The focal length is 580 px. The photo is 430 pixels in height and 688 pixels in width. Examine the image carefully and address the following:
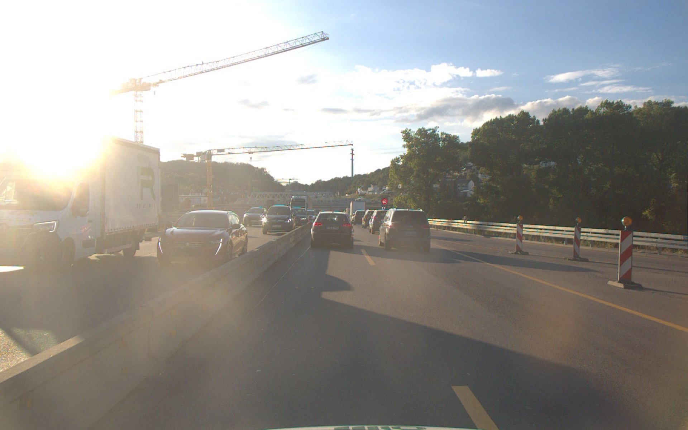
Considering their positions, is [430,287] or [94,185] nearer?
[430,287]

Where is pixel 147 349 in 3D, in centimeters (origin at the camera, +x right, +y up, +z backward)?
(-184, -120, -527)

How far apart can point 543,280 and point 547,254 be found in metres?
9.46

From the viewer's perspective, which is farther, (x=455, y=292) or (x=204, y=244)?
(x=204, y=244)

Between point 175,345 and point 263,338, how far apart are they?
125 cm

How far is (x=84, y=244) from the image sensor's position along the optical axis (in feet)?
46.0

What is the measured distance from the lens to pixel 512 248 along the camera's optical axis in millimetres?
25534

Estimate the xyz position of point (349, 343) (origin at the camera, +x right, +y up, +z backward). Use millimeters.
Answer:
(3, -1438, -6611)

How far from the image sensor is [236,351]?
627 centimetres

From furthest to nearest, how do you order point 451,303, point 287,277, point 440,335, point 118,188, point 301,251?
1. point 301,251
2. point 118,188
3. point 287,277
4. point 451,303
5. point 440,335

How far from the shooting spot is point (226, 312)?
331 inches

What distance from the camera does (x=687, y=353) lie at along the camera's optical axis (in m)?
6.33

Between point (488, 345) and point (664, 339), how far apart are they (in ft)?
7.42

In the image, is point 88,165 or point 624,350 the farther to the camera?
point 88,165

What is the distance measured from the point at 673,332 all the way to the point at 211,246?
10.9m

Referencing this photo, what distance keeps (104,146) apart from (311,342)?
421 inches

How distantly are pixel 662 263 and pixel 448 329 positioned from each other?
596 inches

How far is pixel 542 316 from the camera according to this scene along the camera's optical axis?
8517 mm

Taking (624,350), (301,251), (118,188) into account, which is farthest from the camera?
(301,251)

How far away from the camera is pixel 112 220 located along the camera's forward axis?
15612mm

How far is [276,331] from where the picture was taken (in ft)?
24.1

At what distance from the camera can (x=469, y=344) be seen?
6.63 metres

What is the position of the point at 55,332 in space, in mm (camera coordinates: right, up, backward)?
(-3591, -1407, -7069)
